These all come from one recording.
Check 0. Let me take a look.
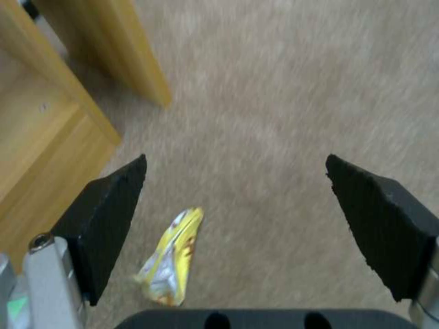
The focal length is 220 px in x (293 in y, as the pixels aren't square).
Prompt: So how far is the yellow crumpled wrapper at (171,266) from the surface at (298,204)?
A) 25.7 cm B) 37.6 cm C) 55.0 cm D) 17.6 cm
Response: D)

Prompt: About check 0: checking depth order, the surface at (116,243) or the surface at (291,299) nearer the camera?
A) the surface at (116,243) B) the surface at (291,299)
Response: A)

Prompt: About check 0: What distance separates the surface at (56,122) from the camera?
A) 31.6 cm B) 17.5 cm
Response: A)

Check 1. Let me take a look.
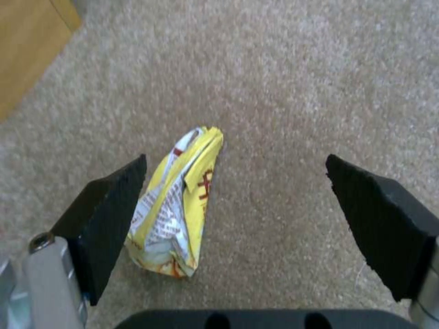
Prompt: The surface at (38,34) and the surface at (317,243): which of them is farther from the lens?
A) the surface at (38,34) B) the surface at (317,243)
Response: A)

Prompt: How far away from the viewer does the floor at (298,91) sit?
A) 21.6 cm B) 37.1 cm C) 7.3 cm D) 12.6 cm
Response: A)

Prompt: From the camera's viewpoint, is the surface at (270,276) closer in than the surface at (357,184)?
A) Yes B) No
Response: B)

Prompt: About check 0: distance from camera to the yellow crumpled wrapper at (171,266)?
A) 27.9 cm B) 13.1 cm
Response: A)

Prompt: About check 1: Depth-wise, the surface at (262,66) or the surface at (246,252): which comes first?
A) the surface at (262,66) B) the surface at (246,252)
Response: B)

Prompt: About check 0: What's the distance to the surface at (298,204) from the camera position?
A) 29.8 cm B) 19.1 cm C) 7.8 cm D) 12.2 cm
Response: A)

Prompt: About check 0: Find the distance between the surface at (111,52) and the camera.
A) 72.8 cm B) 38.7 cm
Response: B)

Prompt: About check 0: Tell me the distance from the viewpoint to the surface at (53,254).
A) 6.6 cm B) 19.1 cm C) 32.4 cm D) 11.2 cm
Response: A)

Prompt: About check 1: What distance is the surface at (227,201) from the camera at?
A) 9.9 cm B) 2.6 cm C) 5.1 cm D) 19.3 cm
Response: D)

